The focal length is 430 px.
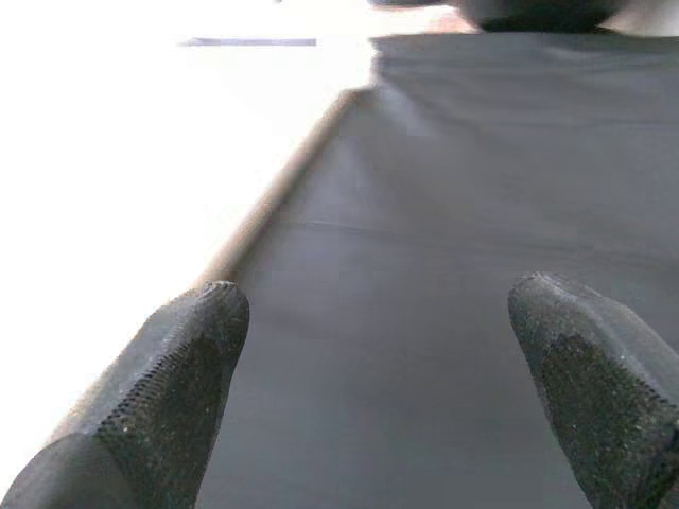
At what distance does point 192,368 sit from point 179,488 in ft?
0.059

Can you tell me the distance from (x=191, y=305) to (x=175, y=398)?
18 mm

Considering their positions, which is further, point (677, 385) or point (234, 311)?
point (234, 311)

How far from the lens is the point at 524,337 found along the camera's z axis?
92 mm

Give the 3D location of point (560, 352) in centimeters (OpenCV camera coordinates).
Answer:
(4.0, 1.8, 7.7)

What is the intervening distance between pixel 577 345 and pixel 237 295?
0.221 ft

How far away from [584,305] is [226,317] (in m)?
0.066

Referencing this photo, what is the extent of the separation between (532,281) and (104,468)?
0.085m

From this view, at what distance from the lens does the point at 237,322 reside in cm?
9.1

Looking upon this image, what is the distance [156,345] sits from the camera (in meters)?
0.066

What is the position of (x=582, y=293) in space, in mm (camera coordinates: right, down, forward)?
(45, 8, 80)

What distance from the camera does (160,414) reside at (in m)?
0.062

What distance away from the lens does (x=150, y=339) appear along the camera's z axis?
68 millimetres

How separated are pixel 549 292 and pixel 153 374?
7.3 centimetres

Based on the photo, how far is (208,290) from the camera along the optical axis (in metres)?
0.088

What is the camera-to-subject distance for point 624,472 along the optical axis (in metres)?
0.062

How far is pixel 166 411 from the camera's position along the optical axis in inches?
2.49

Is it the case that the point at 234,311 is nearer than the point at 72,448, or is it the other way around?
the point at 72,448

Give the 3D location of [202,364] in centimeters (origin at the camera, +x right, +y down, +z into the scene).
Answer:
(-2.4, 1.9, 7.3)

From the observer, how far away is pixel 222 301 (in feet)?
0.277
